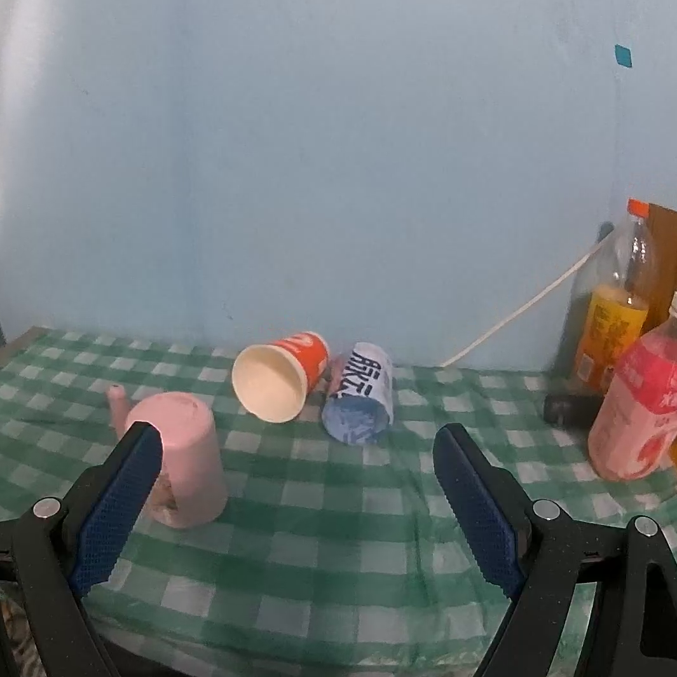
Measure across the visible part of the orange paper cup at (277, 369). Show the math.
Real span ~ 8.4 cm
Edge pixels: (243, 349), (311, 389)
Apparent span = sqrt((311 - 243)**2 + (389 - 349)**2) = 79 px
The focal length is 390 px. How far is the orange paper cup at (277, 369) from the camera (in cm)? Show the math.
Distance = focal length * real span / apparent span = 390 * 8.4 / 79 = 41.5 cm
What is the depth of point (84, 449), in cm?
35.8
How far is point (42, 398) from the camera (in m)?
0.43
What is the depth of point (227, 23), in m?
0.38
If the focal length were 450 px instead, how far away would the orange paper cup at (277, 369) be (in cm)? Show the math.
Distance = focal length * real span / apparent span = 450 * 8.4 / 79 = 47.8 cm
